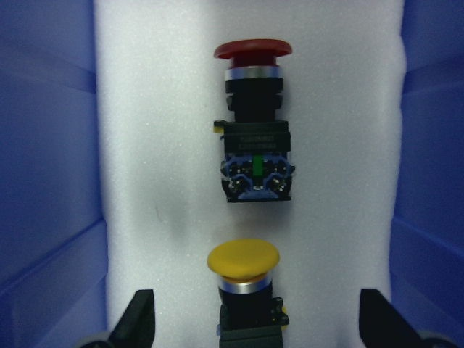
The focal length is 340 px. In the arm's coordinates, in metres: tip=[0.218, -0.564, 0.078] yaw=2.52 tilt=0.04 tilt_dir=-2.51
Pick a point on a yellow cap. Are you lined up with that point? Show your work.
Yellow cap: pixel (241, 259)
Where the gripper would land: (258, 287)
Gap right in the image ≈ -0.009 m
Gap up in the image ≈ 0.013 m
Image right, in the arm's axes = (cos(yaw), sin(yaw)) = (cos(2.52), sin(2.52)) = (-0.813, 0.582)
Image up, in the arm's axes = (-sin(yaw), cos(yaw)) = (-0.582, -0.813)
Move = gap right * image right + gap up * image up = -0.009 * (-0.813, 0.582) + 0.013 * (-0.582, -0.813) = (0.000, -0.016) m
New position = tip + move = (0.218, -0.564) + (0.000, -0.016) = (0.218, -0.580) m
Length of the move = sqrt(0.000^2 + (-0.016)^2) = 0.016 m
Lined up (within 0.02 m)? 0.016 < 0.02, so yes
